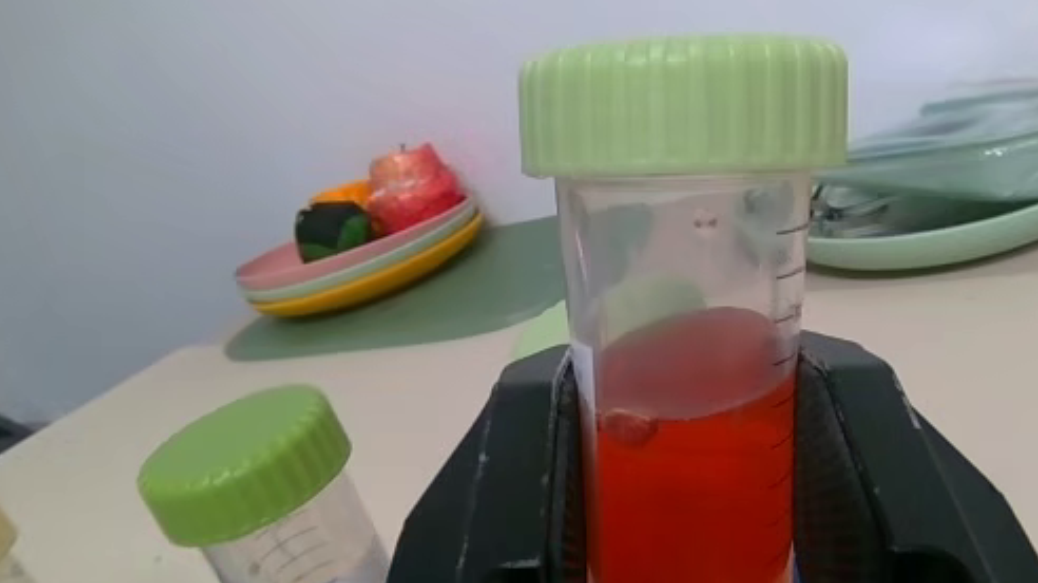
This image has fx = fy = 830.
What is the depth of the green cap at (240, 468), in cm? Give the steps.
Physical size ≈ 3.3 cm
Edge pixels: (152, 512), (337, 420)
Size in pixels = √((337 − 152)² + (512 − 420)²) = 207 px
Depth = focal length × physical size / size in pixels = 830 × 3.3 / 207 = 13.2 cm
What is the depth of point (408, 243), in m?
0.623
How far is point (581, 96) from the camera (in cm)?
7.0
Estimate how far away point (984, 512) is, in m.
0.067
